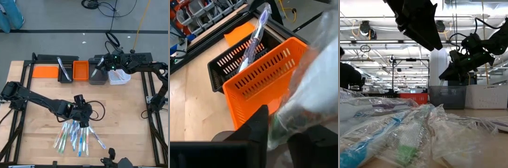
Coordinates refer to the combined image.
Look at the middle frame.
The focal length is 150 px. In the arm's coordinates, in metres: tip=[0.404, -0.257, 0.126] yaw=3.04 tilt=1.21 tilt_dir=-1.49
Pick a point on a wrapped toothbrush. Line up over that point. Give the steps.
Wrapped toothbrush: pixel (297, 109)
Spot straight below the gripper: (310, 164)
Error right in the picture ≈ 0.019 m (measured in the arm's xy plane; from this camera angle, the point appears left of the landing spot)
Error up in the picture ≈ -0.023 m (measured in the arm's xy plane; from this camera angle, the point appears above the landing spot)
Picture right, in the arm's axes = (cos(yaw), sin(yaw)) = (cos(3.04), sin(3.04)) = (-0.995, 0.101)
Picture up, in the arm's axes = (-sin(yaw), cos(yaw)) = (-0.101, -0.995)
Move = error right × picture right + error up × picture up = 0.019 × (-0.995, 0.101) + (-0.023) × (-0.101, -0.995) = (-0.017, 0.025) m
Target = tip + move = (0.404, -0.257) + (-0.017, 0.025) = (0.387, -0.232) m
Distance to move = √((-0.017)² + 0.025²) = 0.030 m
Lined up before the move (within 0.02 m)? 0.030 ≥ 0.02, so no
